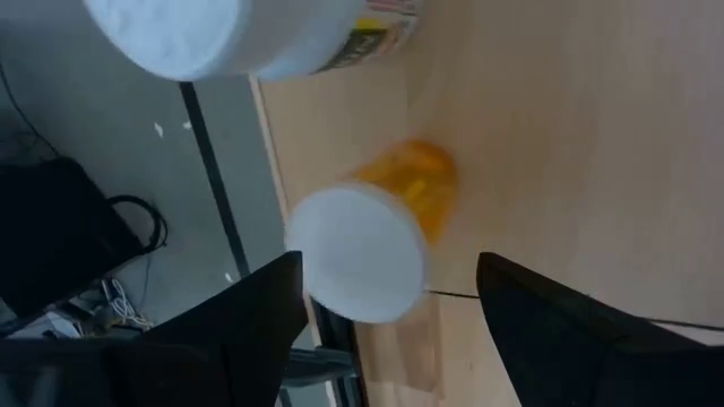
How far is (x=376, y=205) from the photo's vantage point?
9.5 cm

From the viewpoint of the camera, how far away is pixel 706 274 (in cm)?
13.1

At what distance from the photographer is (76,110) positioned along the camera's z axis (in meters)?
1.644

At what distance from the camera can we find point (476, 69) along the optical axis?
134 millimetres

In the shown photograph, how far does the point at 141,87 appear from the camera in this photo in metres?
1.423

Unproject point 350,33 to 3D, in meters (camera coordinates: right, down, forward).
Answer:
(-0.004, -0.046, 0.096)

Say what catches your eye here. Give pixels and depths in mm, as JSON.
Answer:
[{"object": "small orange bottle", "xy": [379, 231], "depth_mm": 97}, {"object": "white bottle", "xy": [243, 28], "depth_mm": 65}]

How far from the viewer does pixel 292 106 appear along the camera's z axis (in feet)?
0.575

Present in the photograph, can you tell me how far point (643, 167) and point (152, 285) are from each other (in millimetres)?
2290

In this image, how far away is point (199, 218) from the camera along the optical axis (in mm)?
1604

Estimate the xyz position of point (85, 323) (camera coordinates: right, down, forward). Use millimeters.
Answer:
(-1749, 733, 2271)

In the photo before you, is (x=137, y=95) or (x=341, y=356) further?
(x=137, y=95)

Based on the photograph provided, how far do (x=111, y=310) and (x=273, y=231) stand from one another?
1.433m

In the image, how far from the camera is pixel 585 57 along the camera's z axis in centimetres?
11.9

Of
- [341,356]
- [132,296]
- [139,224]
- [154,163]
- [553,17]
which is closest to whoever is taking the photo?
[553,17]

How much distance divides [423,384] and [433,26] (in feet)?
0.827

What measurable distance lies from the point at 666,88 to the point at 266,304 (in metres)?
0.135

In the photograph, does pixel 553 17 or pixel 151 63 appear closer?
pixel 151 63
